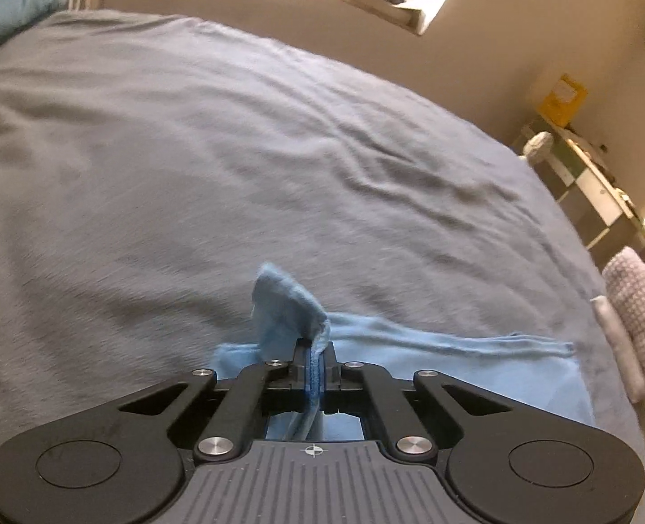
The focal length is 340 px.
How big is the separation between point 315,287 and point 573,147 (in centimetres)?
158.5

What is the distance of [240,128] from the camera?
351 mm

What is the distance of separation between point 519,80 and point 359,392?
6.150ft

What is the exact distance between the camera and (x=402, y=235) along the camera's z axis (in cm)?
34.6

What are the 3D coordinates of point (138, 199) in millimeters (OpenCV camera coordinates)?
(-146, -50, 236)

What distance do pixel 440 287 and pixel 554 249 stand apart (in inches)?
16.65

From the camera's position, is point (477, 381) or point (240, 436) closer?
point (240, 436)

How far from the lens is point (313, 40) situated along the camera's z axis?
47.11 inches

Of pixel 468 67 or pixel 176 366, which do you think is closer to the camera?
pixel 176 366

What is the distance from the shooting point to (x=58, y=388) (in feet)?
0.437

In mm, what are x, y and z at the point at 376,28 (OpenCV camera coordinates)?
(237, -1011, 1186)

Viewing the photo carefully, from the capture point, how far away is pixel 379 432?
70 mm

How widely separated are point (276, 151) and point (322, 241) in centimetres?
12.5

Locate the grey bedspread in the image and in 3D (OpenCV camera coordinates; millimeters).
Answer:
[224, 163], at (-93, -94, 302)

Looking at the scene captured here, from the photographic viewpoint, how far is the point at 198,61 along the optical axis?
43.9 centimetres

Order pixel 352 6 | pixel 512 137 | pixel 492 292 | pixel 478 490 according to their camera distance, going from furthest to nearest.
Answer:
1. pixel 512 137
2. pixel 352 6
3. pixel 492 292
4. pixel 478 490

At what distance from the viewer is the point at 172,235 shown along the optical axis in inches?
9.01

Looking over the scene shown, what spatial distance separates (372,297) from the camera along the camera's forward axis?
0.896 ft
